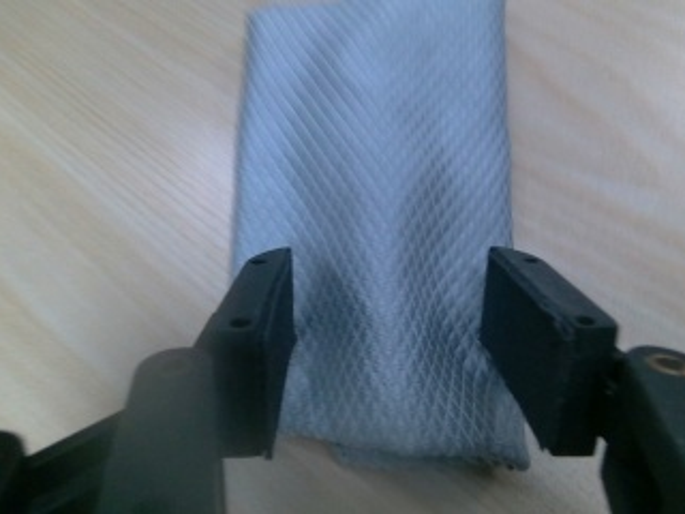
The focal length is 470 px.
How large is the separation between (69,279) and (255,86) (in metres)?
0.078

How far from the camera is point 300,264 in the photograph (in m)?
0.124

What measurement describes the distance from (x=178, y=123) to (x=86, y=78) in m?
0.037

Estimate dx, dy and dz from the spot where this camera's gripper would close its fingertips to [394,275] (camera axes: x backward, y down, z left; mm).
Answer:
(-8, -2, -3)

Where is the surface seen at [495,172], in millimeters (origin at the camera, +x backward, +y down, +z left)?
(-130, -24, -43)

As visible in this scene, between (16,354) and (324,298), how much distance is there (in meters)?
0.082

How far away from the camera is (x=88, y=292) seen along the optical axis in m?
0.125

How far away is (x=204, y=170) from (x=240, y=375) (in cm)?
8.3

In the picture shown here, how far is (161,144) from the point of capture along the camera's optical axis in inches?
5.48

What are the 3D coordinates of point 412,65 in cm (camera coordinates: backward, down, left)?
(-14.5, -6.0, -2.2)

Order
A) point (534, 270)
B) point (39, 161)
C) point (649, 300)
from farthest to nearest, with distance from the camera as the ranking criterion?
point (39, 161), point (649, 300), point (534, 270)

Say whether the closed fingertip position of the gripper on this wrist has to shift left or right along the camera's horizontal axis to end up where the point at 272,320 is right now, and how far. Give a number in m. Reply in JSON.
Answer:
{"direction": "left", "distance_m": 0.021}

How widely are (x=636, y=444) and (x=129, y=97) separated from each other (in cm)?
15.5

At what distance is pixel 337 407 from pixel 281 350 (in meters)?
0.035

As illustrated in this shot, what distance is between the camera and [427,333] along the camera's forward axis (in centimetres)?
10.5

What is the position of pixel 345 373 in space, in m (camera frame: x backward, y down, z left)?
(-0.104, 0.026, -0.001)

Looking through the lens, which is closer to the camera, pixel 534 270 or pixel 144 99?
pixel 534 270

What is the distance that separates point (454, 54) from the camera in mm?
145

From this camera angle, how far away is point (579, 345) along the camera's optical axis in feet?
0.217

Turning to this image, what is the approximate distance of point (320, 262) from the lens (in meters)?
0.124

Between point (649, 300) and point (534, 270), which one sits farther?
point (649, 300)

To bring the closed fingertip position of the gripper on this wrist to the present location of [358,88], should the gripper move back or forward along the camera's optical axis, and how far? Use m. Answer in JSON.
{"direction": "forward", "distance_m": 0.030}

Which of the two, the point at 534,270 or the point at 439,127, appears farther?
the point at 439,127

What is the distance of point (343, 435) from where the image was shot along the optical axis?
0.108 m

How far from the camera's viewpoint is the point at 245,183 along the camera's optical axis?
13.3 centimetres

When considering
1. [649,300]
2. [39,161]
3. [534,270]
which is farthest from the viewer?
[39,161]

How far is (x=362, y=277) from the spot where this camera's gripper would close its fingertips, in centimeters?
1.0
